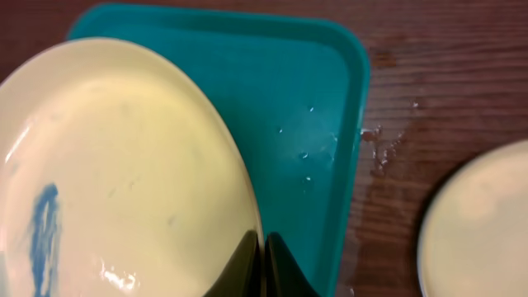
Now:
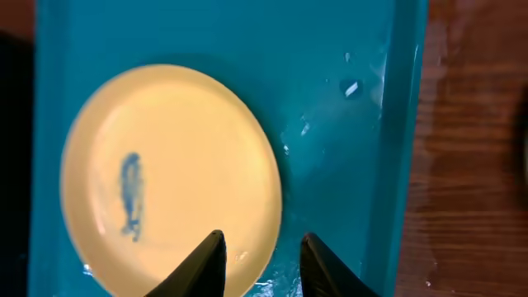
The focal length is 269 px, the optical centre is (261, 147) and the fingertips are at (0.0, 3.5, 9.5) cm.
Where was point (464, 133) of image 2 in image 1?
[382, 227]
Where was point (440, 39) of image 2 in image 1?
[371, 156]
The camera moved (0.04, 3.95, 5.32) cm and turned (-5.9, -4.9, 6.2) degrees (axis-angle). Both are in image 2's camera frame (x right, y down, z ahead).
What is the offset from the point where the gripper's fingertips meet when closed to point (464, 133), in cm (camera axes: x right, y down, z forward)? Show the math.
In image 1: (382, 227)
Lens distortion: small
Corrected for the turn = (382, 227) rotated by (5.9, 4.9, -6.2) degrees = (414, 186)
Disparity in y = 186 - 133 = 53 px
Pixels from centre = 186 - 147 = 39 px
Depth = (focal length * move down - pixels from centre * move ahead) / disparity = (269 * 3.95 - 39 * 5.32) / 53 = (1062.55 - 207.48) / 53 = 855.07 / 53 = 16.1 cm
Right of the camera ≈ 12.3 cm
Down from the camera ≈ -0.9 cm
Offset = (right, down, depth) - fingertips = (12.3, -0.9, 16.1) - (0.0, 3.5, 9.5) = (12.3, -4.4, 6.6) cm
If I closed now, would that point be between the fingertips? no
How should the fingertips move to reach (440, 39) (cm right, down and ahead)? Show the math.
In image 1: (371, 156)
Lens distortion: small
Corrected for the turn = (371, 156) rotated by (5.9, 4.9, -6.2) degrees = (398, 114)
Disparity in y = 114 - 39 = 75 px
Pixels from centre = 114 - 147 = -33 px
Depth = (focal length * move down - pixels from centre * move ahead) / disparity = (269 * 3.95 - (-33) * 5.32) / 75 = (1062.55 - (-175.56)) / 75 = 1238.11 / 75 = 16.5 cm
Right of the camera ≈ 11.2 cm
Down from the camera ≈ -6.7 cm
Offset = (right, down, depth) - fingertips = (11.2, -6.7, 16.5) - (0.0, 3.5, 9.5) = (11.2, -10.2, 7.0) cm
If I closed now, would that point be between the fingertips? no
